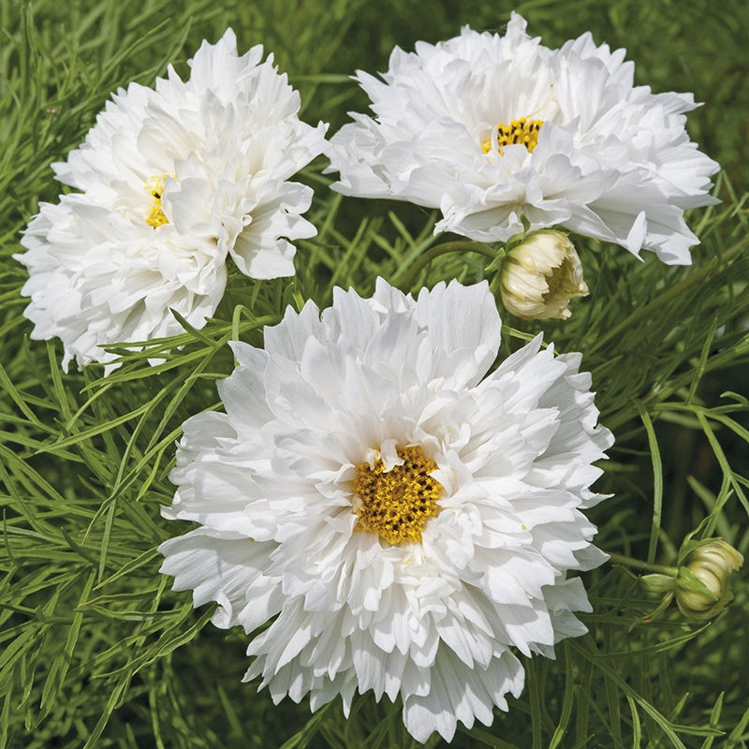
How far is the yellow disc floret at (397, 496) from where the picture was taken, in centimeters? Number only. 23.3
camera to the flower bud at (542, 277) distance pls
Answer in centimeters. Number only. 22.5
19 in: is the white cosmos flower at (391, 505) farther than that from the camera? no
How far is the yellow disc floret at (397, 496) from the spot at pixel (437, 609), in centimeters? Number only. 2.1
